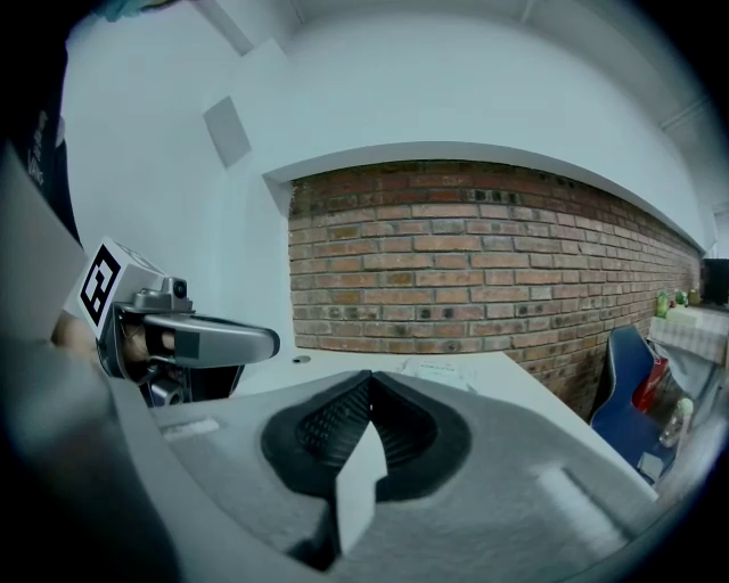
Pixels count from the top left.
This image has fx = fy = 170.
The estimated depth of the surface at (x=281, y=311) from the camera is 625 mm.
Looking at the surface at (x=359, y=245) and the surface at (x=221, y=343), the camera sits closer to the surface at (x=221, y=343).
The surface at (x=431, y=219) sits 555 mm from the camera.
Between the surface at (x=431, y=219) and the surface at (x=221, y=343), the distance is 626 mm.
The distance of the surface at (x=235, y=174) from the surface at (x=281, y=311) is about 539 mm.
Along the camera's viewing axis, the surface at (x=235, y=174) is 453 mm out.
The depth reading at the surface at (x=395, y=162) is 558 mm.
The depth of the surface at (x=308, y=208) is 631 mm.
